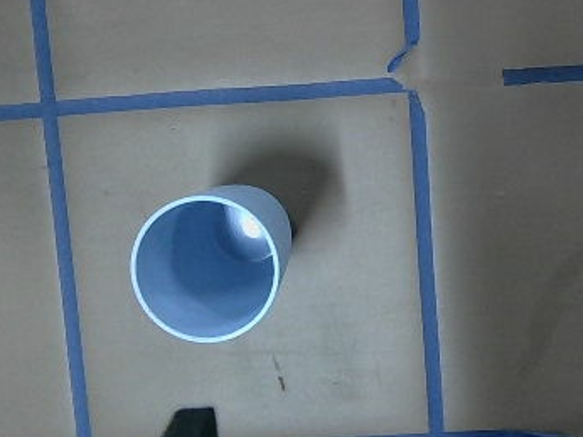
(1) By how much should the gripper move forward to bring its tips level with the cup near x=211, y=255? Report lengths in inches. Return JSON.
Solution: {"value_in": 13.3}
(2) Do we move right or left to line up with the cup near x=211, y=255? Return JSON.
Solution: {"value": "left"}
